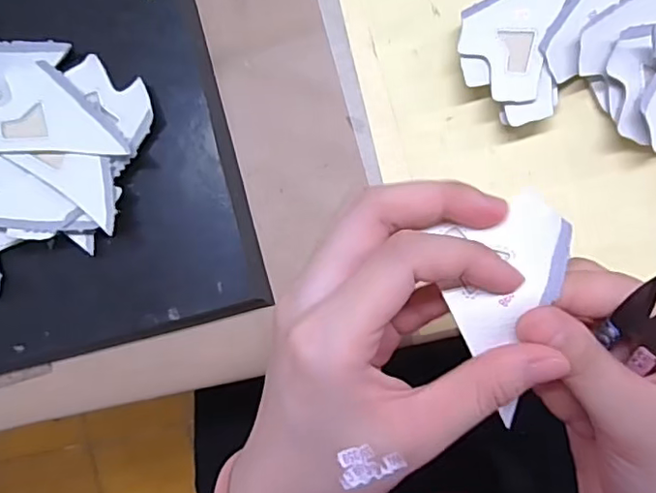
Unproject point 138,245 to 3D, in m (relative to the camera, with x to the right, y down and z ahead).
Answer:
(-0.100, -0.001, 0.313)

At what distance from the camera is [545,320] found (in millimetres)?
195

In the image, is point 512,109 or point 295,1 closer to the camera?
point 512,109

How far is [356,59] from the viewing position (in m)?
0.324

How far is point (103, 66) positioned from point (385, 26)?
0.508 ft

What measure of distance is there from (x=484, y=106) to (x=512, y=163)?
0.114 ft

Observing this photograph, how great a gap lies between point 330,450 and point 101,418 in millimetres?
967

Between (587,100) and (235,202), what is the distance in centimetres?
19.5

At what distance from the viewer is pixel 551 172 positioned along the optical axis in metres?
0.309

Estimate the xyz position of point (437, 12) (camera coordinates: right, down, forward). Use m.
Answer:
(0.061, -0.129, 0.318)

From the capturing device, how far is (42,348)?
0.324m

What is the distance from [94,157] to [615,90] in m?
0.270

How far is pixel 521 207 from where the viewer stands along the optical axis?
0.207m

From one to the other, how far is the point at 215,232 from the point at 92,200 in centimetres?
6.3

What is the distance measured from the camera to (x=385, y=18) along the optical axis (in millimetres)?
322

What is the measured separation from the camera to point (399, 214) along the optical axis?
20.2cm

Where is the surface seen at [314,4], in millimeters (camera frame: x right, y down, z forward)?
(-7, -137, 328)

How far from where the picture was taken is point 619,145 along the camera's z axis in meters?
0.303

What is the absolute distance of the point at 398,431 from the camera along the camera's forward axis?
196 mm
